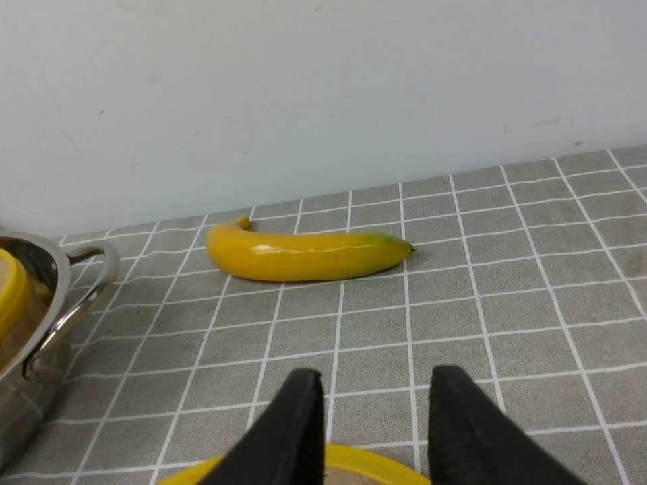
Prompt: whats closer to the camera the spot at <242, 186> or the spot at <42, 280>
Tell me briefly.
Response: The spot at <42, 280>, I think.

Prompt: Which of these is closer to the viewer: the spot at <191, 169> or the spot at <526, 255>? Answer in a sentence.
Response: That's the spot at <526, 255>.

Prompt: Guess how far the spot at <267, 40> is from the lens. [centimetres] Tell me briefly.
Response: Maybe 50.9 cm.

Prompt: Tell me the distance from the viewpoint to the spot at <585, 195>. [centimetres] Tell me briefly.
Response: 48.6 cm, roughly.

